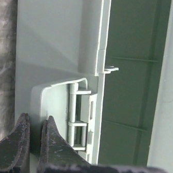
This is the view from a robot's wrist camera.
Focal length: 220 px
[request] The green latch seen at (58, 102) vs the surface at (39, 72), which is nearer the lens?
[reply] the green latch seen at (58, 102)
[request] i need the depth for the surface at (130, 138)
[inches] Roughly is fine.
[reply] 11 in
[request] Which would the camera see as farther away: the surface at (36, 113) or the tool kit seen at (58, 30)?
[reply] the tool kit seen at (58, 30)
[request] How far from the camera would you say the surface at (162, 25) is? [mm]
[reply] 261 mm
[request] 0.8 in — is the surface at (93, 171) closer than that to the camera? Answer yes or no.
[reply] no
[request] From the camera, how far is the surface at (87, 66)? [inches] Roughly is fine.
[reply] 7 in
